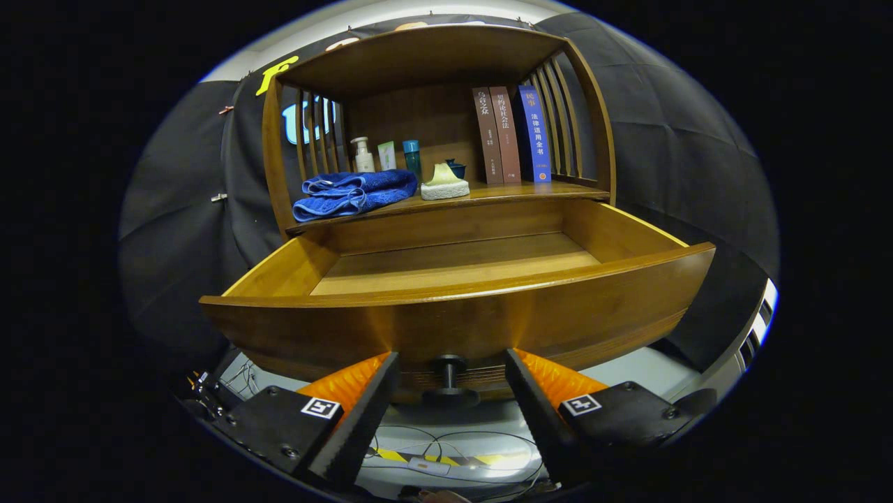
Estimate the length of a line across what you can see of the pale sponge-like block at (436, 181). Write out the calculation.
Real size ≈ 5.8 cm
Edge pixels: (421, 184), (460, 178)
Apparent size = sqrt((460 - 421)^2 + (184 - 178)^2) = 39 px
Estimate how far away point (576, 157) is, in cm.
34.1
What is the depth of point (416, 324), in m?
0.118
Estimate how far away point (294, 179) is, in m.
0.852
